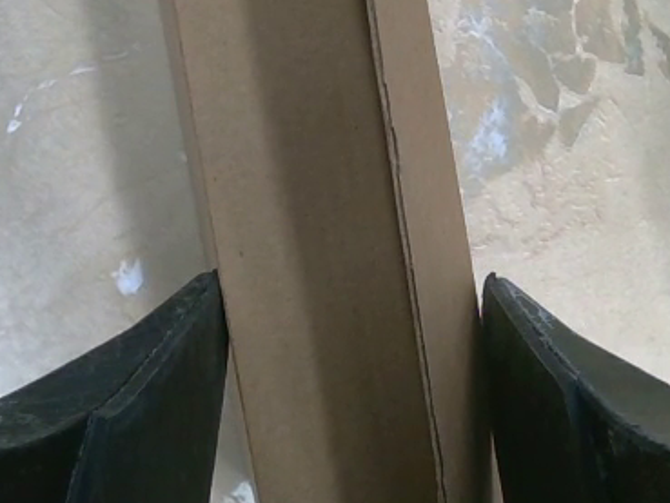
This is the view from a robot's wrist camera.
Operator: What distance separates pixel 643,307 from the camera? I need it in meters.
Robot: 0.270 m.
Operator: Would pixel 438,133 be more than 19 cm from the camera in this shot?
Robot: No.
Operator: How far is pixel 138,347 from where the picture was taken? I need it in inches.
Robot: 4.1 in.
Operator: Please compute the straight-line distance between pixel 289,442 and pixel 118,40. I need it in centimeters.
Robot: 14.1 cm.
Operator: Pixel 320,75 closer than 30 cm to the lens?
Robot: Yes.
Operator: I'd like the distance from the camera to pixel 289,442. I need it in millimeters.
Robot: 138 mm.
